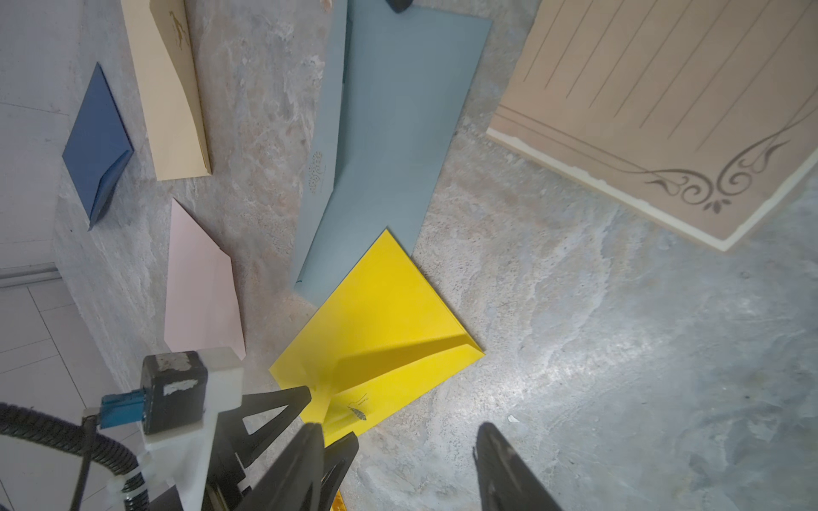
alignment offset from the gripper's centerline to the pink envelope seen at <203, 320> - Left by 0.25 metres, down by 0.13 metres.
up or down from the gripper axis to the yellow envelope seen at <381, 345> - Down.
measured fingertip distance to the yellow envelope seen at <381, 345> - 0.15 metres.
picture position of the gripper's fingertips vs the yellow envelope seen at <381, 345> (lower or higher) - Lower.
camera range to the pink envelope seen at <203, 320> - 0.37 metres.
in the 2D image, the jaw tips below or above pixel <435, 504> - Above.
